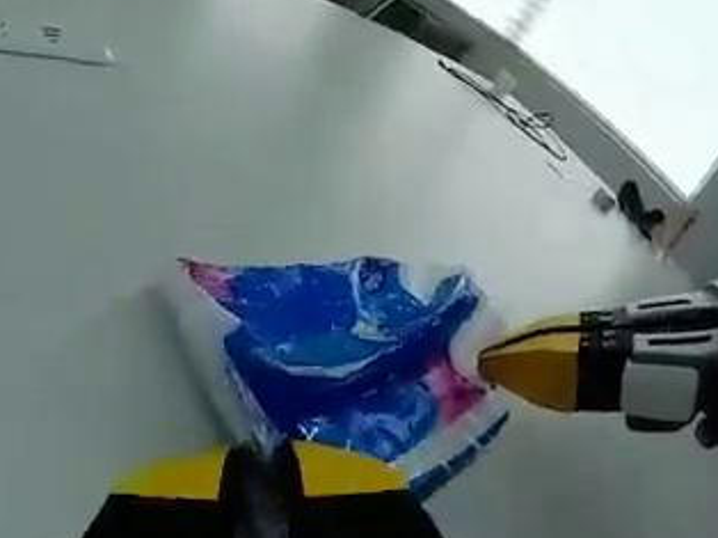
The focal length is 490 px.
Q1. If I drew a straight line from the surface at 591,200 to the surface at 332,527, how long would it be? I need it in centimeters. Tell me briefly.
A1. That's roughly 102.6 centimeters.

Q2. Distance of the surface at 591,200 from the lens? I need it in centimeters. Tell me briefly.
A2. About 95.0 centimeters from the camera.

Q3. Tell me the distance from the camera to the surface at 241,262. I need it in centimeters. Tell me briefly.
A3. About 19.9 centimeters.

